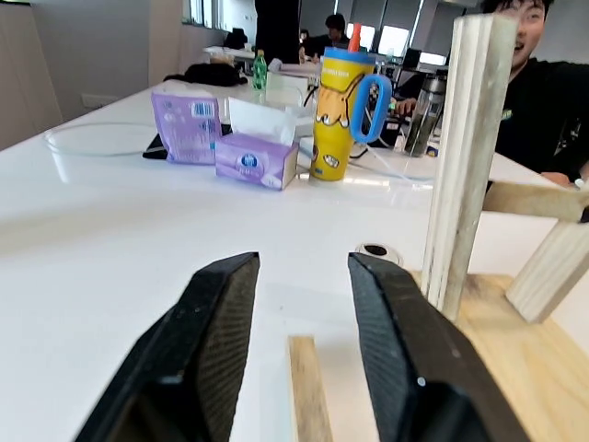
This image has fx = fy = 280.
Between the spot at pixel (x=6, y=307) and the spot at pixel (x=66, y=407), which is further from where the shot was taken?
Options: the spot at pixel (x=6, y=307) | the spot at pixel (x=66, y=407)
the spot at pixel (x=6, y=307)
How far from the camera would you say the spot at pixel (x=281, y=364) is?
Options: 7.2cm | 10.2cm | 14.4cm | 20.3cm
20.3cm
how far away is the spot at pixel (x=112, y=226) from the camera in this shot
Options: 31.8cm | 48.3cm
31.8cm
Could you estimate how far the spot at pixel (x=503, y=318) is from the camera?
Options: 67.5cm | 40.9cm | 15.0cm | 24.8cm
24.8cm
